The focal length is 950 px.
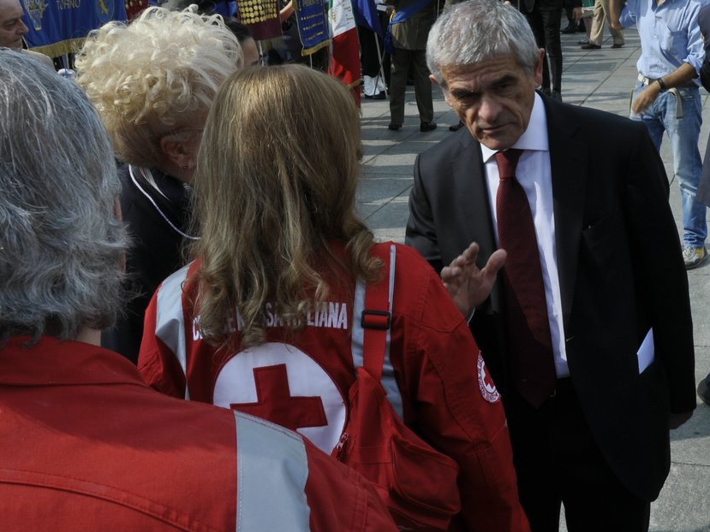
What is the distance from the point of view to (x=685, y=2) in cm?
529

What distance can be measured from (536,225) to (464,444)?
2.43ft

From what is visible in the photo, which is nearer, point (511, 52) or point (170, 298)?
point (170, 298)

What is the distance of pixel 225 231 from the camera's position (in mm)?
1700

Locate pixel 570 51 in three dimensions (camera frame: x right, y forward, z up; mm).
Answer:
(3399, 14501, 3394)

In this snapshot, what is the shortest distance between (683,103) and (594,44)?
9.29 m

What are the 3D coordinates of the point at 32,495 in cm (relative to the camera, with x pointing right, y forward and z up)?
(-33, 105, -24)

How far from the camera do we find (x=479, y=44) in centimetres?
229

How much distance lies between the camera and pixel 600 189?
2269mm

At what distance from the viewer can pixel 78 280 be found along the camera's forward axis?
120cm

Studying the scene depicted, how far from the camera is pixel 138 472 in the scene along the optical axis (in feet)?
3.48

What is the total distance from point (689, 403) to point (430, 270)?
1.17 meters

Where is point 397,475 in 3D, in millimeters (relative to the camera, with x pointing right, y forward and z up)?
(76, 1642, -358)

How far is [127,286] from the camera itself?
2.35 meters

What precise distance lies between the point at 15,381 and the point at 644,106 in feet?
16.1

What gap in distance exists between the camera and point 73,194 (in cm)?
121

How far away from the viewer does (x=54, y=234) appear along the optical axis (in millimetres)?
1192

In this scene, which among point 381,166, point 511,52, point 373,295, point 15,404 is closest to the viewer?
point 15,404

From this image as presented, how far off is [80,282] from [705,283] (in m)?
4.72

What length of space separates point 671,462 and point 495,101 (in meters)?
1.98

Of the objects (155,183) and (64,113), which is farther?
(155,183)

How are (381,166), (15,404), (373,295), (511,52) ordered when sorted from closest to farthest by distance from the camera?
(15,404)
(373,295)
(511,52)
(381,166)

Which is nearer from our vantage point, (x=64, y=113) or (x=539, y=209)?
(x=64, y=113)
